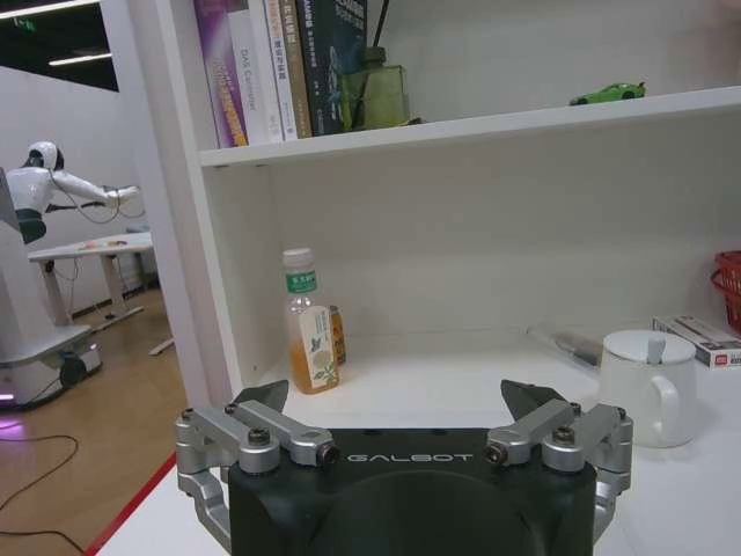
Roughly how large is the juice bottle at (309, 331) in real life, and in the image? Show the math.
Actual size ~ 20.3 cm
Endpoints: (299, 249), (317, 392)
Apparent size = sqrt((317 - 299)**2 + (392 - 249)**2) = 144 px
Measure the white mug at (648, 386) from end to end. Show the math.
Actual size ~ 12.1 cm
Endpoints: (648, 330), (648, 446)
Apparent size = 446 - 330 = 116 px
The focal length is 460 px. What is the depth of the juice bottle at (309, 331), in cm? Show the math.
Distance = focal length * actual size / apparent size = 460 * 20.3 / 144 = 64.8 cm
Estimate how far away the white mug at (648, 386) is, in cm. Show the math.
Distance = focal length * actual size / apparent size = 460 * 12.1 / 116 = 48.0 cm
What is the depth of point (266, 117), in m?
0.601
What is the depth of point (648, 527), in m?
0.363
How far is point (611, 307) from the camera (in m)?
0.776
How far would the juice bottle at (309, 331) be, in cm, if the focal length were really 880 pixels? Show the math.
Distance = focal length * actual size / apparent size = 880 * 20.3 / 144 = 124.1 cm
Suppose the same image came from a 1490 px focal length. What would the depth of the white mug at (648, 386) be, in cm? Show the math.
Distance = focal length * actual size / apparent size = 1490 * 12.1 / 116 = 155.4 cm
